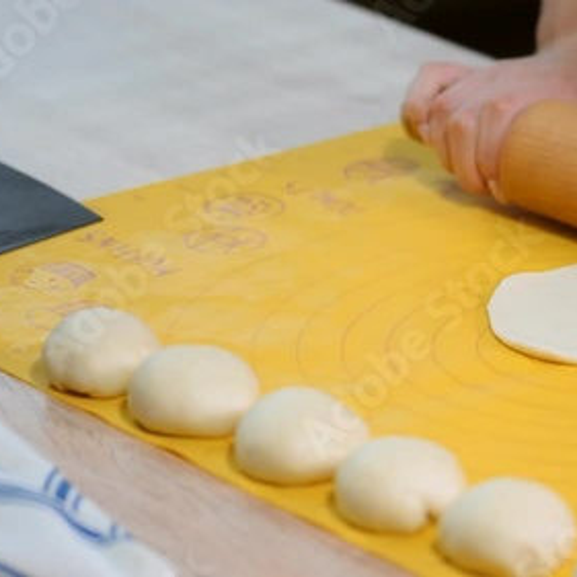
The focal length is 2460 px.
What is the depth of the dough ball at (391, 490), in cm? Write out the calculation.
Endpoints: (334, 483), (465, 483)
Real span ≈ 5.2 cm
Span in pixels = 465 - 334 = 131 px
Depth = focal length · real span / span in pixels = 2460 · 5.2 / 131 = 97.6 cm
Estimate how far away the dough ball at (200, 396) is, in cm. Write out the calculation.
Endpoints: (126, 390), (259, 390)
Real span ≈ 5.5 cm
Span in pixels = 259 - 126 = 133 px
Depth = focal length · real span / span in pixels = 2460 · 5.5 / 133 = 101.7 cm
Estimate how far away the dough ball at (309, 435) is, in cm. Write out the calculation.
Endpoints: (233, 435), (369, 435)
Real span ≈ 5.5 cm
Span in pixels = 369 - 233 = 136 px
Depth = focal length · real span / span in pixels = 2460 · 5.5 / 136 = 99.5 cm
